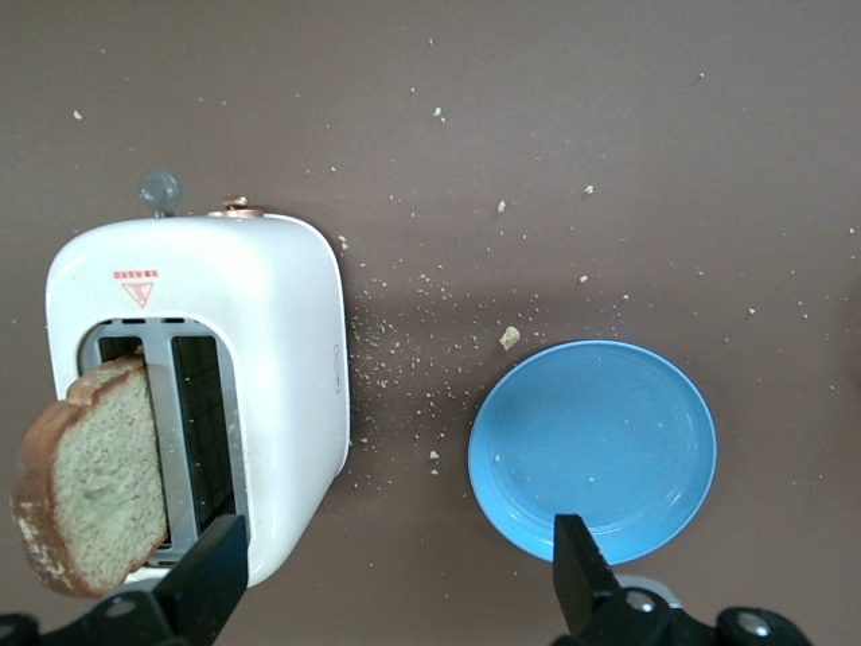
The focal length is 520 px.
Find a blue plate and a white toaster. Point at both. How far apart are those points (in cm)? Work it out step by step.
Blue plate: at (596, 429), depth ≈ 43.2 cm
White toaster: at (229, 295), depth ≈ 26.7 cm
Difference across the image ≈ 26.0 cm
Depth difference = 43.2 − 26.7 = 16.5 cm
Straight-line distance = √(difference across the image² + depth difference²) = √(26.0² + 16.5²) = 30.8 cm
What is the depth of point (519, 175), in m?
0.401
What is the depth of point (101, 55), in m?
0.400
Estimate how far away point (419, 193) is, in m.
0.408
